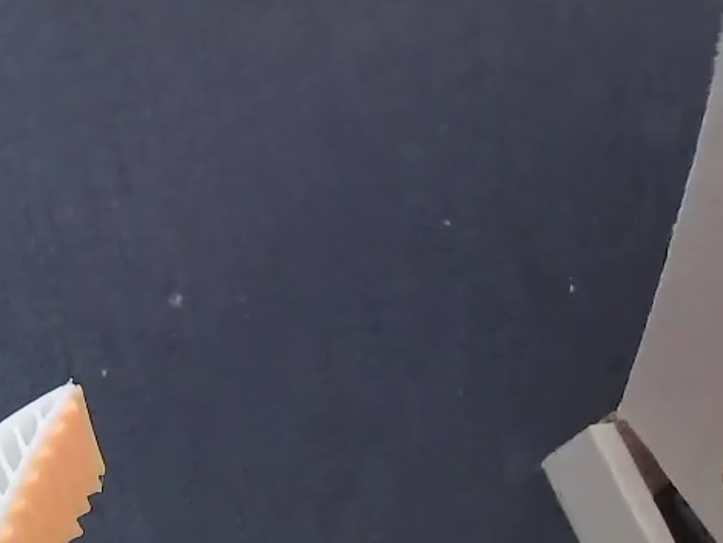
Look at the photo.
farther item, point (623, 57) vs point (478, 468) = point (623, 57)
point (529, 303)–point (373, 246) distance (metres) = 0.056
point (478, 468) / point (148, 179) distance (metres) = 0.153
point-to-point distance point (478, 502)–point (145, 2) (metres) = 0.229
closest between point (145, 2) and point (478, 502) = point (478, 502)
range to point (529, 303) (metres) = 0.281
